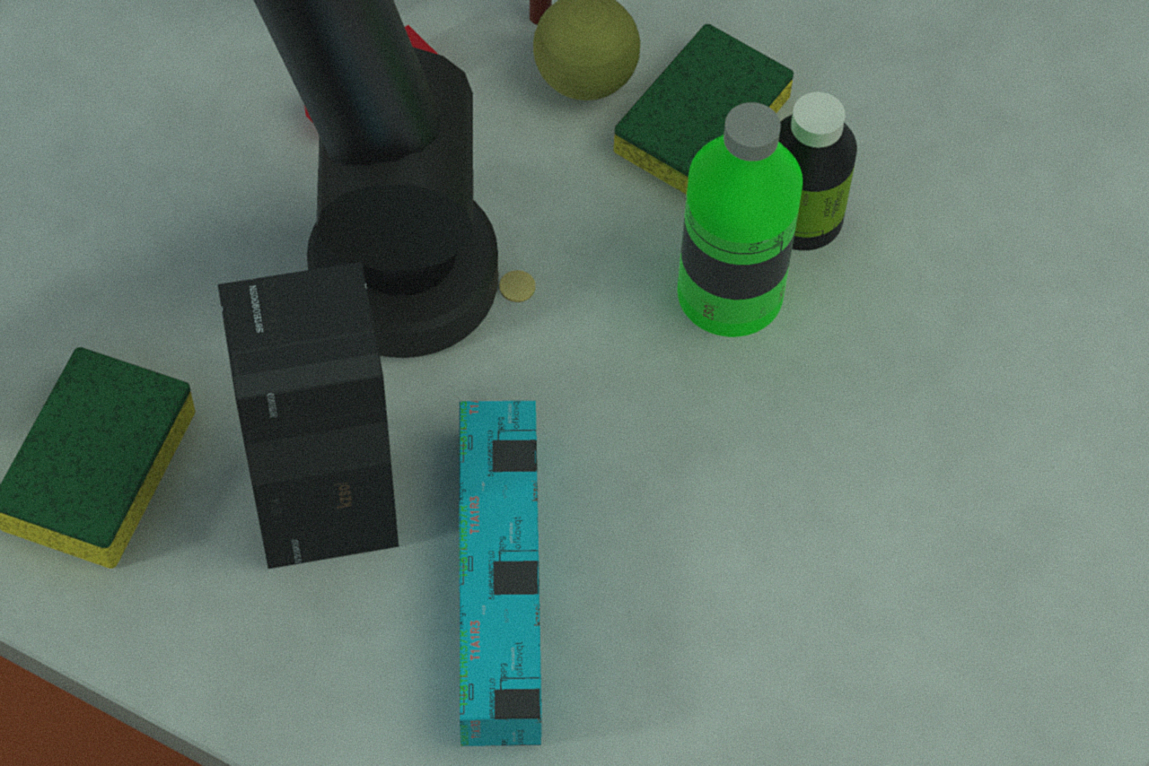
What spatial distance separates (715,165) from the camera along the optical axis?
1388 mm

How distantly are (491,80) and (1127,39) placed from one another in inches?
16.07

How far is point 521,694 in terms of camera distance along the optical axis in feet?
4.377

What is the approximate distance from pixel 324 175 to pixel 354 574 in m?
0.224

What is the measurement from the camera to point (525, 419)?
1420 mm

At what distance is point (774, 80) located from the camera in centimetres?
156.0

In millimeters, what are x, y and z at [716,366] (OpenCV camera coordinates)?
(84, -10, 1484)

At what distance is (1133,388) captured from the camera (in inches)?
58.34

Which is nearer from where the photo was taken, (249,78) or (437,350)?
(437,350)

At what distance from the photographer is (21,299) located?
59.00 inches

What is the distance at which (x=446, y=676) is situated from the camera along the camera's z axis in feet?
4.527

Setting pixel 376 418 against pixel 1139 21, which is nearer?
pixel 376 418

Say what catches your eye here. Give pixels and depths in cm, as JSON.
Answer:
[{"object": "ball", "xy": [586, 47], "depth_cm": 152.8}, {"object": "sponge", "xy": [697, 103], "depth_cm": 155.0}]

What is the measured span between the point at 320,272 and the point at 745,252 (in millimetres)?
261

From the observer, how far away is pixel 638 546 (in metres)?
1.423

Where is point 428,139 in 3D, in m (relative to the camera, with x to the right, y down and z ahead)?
(-0.079, -0.132, 1.360)

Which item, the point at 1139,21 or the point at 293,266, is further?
the point at 1139,21

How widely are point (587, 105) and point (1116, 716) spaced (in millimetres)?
501
